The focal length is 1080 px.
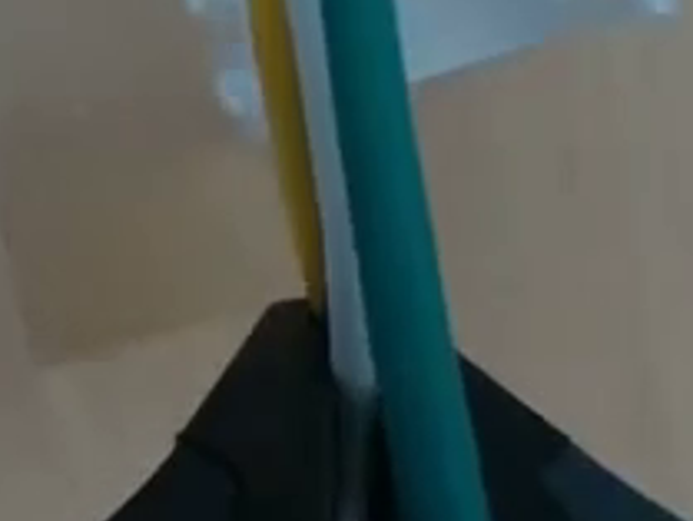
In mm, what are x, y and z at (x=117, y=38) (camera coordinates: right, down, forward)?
(-35, -34, 160)

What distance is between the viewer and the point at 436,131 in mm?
171

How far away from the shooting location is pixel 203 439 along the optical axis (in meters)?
0.075

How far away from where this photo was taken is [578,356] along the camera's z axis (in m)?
0.176

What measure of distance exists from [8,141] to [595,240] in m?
0.093

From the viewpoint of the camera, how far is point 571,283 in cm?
17.6

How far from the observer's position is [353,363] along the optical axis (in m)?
0.083

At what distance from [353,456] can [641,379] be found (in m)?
0.102

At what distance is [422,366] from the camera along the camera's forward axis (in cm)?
7.7

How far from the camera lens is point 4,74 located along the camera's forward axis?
15.7cm

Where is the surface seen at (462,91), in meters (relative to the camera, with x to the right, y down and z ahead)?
(0.018, -0.027, 0.172)

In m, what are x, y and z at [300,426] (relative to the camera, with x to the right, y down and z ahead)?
(-0.003, 0.012, 0.077)

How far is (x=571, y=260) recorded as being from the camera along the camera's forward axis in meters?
0.176

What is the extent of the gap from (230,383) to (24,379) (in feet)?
0.276

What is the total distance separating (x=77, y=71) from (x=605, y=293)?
9.0cm

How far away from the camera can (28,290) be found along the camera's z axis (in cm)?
15.9

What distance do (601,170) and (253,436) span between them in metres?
0.114
